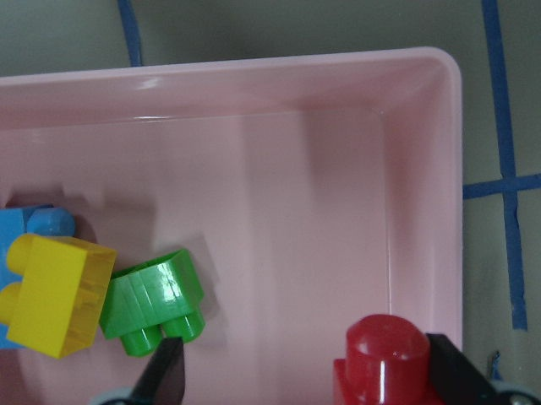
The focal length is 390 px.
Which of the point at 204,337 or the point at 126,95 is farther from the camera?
the point at 204,337

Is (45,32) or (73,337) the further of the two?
(45,32)

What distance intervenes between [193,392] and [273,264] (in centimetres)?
11.6

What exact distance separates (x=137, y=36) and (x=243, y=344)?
0.764ft

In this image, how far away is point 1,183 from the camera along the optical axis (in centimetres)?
28.4

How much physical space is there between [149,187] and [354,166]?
0.15 metres

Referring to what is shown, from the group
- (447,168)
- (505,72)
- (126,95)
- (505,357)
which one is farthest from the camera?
(505,357)

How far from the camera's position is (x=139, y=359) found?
29.5cm

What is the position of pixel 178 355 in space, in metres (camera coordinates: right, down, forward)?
(-0.033, 0.053, 0.138)

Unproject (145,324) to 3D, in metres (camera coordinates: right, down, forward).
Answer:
(-0.081, 0.078, 0.253)

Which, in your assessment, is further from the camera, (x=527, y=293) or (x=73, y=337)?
(x=527, y=293)

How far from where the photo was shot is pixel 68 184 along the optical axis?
0.28 meters

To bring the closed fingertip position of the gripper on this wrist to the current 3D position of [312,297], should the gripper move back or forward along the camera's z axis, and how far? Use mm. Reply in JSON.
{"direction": "forward", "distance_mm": 122}

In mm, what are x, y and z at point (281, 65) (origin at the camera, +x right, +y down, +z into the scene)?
(4, -60, 170)

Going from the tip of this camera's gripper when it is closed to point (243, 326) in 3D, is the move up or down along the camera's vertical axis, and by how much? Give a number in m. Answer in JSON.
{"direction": "down", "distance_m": 0.032}

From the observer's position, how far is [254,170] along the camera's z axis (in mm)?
275

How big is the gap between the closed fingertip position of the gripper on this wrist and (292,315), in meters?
0.13

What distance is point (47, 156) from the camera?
28.1cm

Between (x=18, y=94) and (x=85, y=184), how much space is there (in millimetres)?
96

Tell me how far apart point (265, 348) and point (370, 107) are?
0.19 meters

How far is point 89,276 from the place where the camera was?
229 millimetres

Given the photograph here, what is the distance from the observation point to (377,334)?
0.441ft

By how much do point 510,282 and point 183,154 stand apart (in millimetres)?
248

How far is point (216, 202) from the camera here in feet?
0.92

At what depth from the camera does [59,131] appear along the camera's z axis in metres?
0.28

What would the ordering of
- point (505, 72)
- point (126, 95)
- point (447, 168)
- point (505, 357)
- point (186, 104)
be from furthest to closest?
point (505, 357) → point (505, 72) → point (186, 104) → point (126, 95) → point (447, 168)

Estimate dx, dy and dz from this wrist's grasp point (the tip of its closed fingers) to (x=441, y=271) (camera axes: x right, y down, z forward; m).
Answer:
(0.072, -0.024, 0.034)
